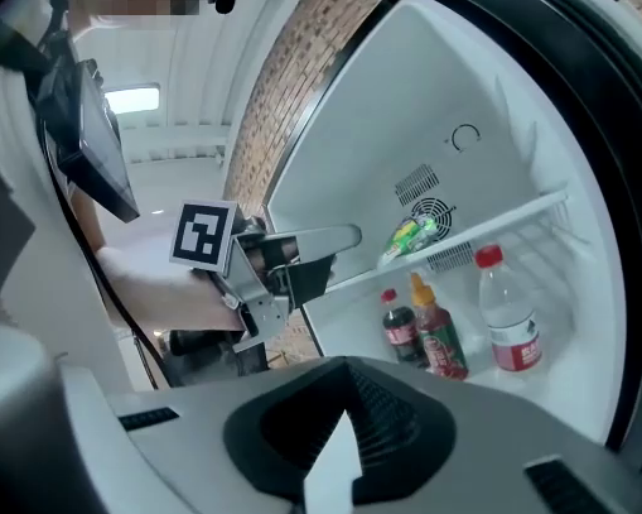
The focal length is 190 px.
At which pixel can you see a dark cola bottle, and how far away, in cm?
(399, 328), 29.1 cm

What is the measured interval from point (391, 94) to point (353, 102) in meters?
0.048

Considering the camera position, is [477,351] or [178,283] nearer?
[178,283]

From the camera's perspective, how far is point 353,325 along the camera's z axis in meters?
0.365

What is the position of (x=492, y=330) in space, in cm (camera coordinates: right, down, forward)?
(19.7, 8.7, 16.0)

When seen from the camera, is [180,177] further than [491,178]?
Yes

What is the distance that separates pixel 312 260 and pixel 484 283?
0.202 m

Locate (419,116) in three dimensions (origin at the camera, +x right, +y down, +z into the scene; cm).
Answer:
(13.7, -20.7, 21.8)

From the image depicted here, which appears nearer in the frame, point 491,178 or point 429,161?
point 491,178

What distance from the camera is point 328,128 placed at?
21.5 centimetres

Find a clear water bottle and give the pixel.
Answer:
[507, 316]

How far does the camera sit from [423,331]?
23.7 centimetres

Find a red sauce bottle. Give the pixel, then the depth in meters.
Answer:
[438,339], 0.218 meters

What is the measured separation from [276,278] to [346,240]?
0.080 m

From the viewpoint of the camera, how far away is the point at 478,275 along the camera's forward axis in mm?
254

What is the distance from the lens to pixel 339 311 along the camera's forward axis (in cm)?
36.2

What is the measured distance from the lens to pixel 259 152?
1.134 metres

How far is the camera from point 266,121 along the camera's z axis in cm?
99.7

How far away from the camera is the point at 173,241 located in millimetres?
159

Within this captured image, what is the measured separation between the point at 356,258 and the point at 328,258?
22.6cm
